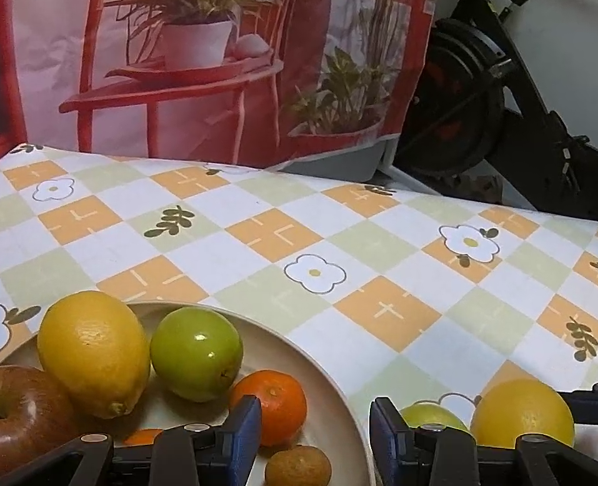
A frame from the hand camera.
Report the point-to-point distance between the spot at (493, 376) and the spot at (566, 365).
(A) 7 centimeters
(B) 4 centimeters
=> A
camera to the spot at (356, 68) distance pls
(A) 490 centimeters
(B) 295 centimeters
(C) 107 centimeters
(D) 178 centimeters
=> C
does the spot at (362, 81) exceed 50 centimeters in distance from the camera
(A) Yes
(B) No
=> A
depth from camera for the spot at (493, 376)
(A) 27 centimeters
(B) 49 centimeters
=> A
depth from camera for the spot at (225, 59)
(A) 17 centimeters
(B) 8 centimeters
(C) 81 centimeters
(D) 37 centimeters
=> C
